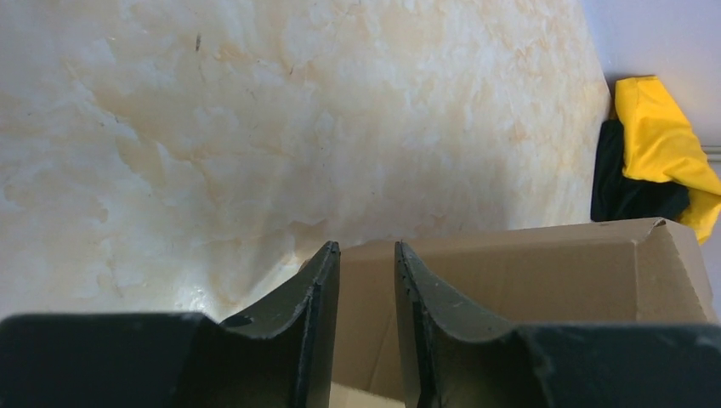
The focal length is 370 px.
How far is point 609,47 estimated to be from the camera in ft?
2.069

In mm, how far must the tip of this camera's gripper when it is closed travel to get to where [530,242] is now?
85

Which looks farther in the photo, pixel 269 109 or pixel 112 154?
pixel 269 109

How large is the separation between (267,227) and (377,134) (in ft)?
0.369

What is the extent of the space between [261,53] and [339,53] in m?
0.059

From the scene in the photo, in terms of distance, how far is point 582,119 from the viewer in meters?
0.607

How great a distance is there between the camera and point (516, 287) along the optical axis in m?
0.171

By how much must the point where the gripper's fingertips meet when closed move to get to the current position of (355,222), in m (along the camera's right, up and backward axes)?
(-0.008, 0.005, -0.131)

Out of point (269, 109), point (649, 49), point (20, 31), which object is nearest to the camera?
point (20, 31)

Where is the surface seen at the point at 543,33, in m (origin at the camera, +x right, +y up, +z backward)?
(0.226, 0.217, -0.464)

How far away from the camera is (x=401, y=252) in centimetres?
13.1

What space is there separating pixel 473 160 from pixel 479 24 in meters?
0.134

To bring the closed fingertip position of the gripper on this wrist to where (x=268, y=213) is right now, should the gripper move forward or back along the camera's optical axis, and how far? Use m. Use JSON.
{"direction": "forward", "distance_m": 0.078}

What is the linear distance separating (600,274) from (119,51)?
0.232 meters

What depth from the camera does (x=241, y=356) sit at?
4.5 centimetres

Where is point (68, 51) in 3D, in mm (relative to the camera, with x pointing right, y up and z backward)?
(-126, 64, -153)

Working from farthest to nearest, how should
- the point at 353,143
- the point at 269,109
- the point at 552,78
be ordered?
the point at 552,78, the point at 353,143, the point at 269,109

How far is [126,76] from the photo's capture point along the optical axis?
0.551ft

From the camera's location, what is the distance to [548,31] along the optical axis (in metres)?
0.474

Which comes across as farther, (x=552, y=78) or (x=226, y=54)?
(x=552, y=78)

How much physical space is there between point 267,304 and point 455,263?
13.3cm

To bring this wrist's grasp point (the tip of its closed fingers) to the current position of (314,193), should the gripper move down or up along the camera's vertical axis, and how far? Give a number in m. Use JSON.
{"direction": "up", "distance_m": 0.027}

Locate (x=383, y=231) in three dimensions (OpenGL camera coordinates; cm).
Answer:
(1.4, -2.3, -30.2)

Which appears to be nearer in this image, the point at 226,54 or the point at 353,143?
the point at 226,54

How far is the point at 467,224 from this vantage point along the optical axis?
1.285ft

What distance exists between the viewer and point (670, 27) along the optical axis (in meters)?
0.556

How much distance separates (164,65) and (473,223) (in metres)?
0.320
